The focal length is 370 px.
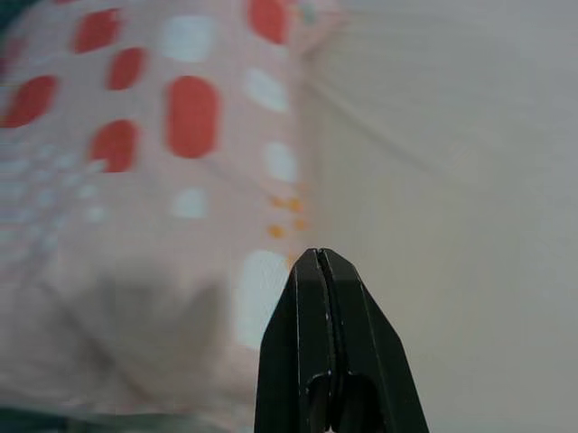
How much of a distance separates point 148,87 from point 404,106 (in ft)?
1.025

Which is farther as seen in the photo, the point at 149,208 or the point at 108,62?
the point at 108,62

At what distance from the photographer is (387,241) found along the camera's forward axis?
380mm

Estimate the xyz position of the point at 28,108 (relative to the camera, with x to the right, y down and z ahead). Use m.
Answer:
(-0.229, -0.092, 0.328)

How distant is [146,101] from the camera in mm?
305

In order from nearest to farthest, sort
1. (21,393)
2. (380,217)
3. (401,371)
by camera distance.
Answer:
(401,371)
(21,393)
(380,217)

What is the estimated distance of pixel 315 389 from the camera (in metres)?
0.067

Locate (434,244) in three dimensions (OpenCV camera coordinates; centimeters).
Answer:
(14.9, 3.1, 37.9)

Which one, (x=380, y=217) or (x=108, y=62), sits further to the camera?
(x=380, y=217)

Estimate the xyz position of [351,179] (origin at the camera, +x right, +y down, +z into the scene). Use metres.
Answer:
(0.071, -0.039, 0.420)

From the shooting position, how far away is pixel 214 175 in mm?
289

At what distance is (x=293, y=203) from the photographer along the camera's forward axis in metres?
0.316

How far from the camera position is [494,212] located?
396mm

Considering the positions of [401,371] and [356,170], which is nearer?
[401,371]

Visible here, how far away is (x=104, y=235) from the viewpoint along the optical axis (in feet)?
0.846

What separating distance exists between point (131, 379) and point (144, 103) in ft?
0.686

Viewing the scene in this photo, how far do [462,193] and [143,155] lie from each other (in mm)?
329

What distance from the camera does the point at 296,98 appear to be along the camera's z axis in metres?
0.381

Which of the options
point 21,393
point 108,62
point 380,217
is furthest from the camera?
point 380,217

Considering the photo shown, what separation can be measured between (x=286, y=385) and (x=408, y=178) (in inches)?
15.20

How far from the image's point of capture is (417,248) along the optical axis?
1.236ft

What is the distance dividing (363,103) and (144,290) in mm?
358

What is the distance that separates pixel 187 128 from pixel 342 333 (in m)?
0.259
